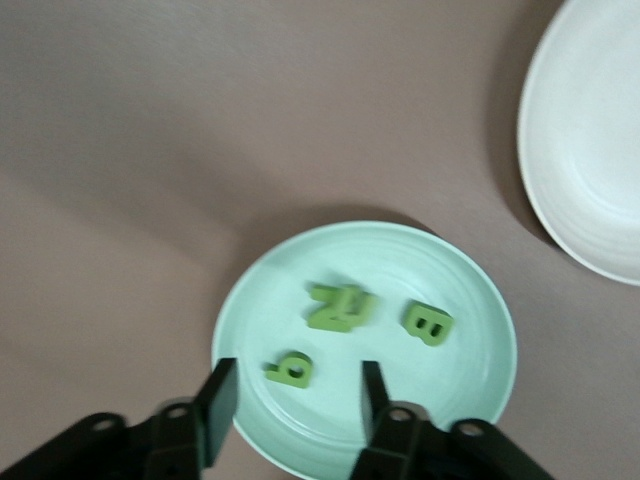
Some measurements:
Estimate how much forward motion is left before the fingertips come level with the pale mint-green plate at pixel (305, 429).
113 mm

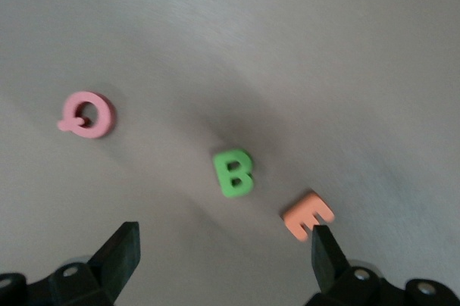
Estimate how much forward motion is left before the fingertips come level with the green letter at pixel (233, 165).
44 mm

